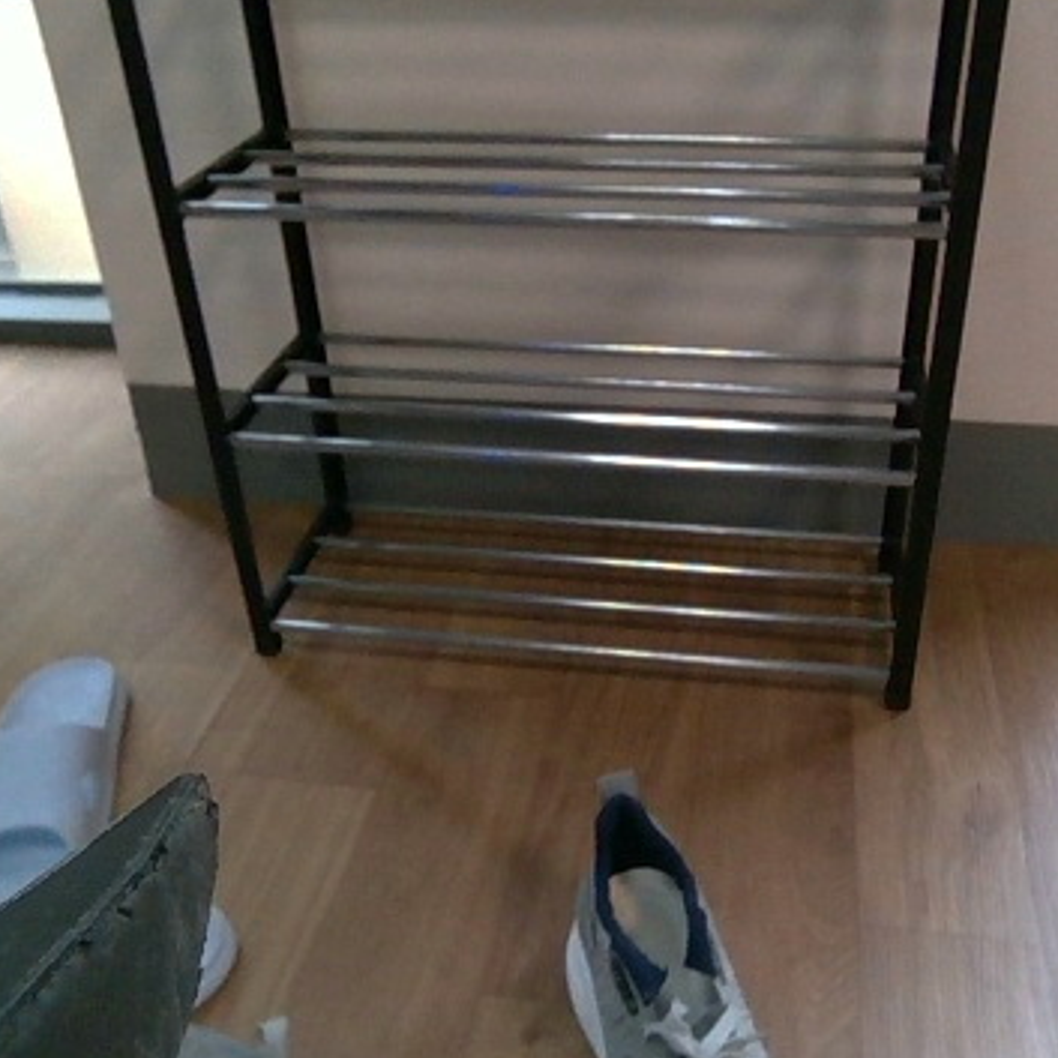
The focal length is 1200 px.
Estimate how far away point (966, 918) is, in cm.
72.0
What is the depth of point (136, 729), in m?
0.860
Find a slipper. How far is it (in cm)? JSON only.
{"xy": [37, 777], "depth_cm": 76.1}
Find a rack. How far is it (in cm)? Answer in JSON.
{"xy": [490, 579], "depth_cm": 101.1}
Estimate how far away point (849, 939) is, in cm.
70.3
